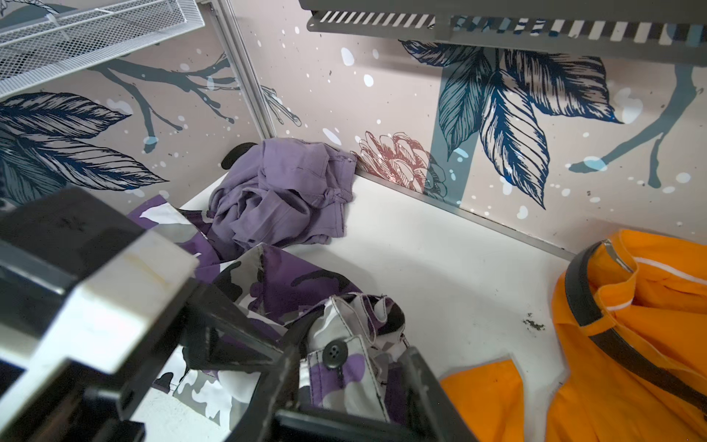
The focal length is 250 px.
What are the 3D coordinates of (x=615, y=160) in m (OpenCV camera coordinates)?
(0.381, -0.078, 0.357)

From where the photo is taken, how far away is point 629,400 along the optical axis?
28.6cm

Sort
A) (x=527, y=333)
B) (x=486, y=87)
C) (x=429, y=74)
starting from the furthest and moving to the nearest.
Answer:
(x=429, y=74)
(x=486, y=87)
(x=527, y=333)

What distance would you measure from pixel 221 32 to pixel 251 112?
19.9cm

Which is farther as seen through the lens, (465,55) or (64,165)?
(64,165)

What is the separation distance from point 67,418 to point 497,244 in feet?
1.785

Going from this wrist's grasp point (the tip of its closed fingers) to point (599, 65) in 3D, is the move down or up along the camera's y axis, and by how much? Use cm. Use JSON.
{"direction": "up", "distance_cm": 23.0}

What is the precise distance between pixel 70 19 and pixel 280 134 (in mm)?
478

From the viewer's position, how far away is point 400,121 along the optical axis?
531 mm

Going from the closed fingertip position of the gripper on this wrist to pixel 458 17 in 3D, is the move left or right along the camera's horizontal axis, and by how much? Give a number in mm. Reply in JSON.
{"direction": "right", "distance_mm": 100}

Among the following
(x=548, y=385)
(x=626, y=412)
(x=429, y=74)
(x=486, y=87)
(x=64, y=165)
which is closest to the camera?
(x=626, y=412)

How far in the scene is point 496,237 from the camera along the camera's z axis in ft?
1.587

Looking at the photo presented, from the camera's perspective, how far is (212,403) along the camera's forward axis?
35.7cm

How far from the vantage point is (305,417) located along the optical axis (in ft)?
0.211

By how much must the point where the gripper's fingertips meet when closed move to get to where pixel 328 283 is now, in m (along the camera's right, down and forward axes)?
(-0.037, 0.047, 0.304)

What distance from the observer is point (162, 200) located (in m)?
0.490

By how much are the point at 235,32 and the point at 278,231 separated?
52.0 cm

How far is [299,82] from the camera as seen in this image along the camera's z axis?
63.3 centimetres

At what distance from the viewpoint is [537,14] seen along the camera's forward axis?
195 millimetres

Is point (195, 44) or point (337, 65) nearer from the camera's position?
point (337, 65)

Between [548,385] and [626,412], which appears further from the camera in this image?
[548,385]

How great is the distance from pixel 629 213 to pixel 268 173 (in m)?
0.631

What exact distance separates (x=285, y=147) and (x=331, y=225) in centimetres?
18.5

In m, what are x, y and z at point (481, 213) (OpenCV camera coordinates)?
(0.283, -0.010, 0.539)

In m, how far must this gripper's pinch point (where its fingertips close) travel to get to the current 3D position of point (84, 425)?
0.132

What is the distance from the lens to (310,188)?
524 millimetres

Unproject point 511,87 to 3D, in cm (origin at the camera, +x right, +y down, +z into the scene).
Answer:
(24.5, -18.7, 38.0)
